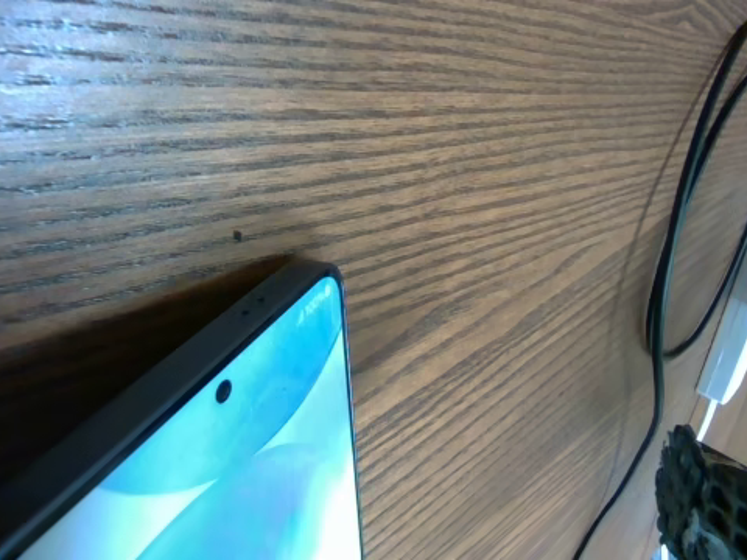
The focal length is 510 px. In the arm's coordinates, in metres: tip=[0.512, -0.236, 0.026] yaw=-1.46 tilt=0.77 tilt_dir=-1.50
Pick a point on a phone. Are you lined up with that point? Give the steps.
Phone: pixel (204, 469)
Going straight down, the gripper lands at: (350, 401)
Gap right in the picture ≈ -0.033 m
Gap up in the picture ≈ 0.009 m (measured parallel to the ground, though from here the point appears below the landing spot)
Picture right, in the arm's axes = (cos(yaw), sin(yaw)) = (cos(-1.46), sin(-1.46)) = (0.111, -0.994)
Picture up, in the arm's axes = (-sin(yaw), cos(yaw)) = (0.994, 0.111)
Move = gap right × picture right + gap up × picture up = -0.033 × (0.111, -0.994) + 0.009 × (0.994, 0.111) = (0.005, 0.034) m
Goal = tip + move = (0.512, -0.236) + (0.005, 0.034) = (0.517, -0.202) m
Length of the move = √(0.005² + 0.034²) = 0.034 m
Lined up (within 0.02 m)? 0.034 ≥ 0.02, so no
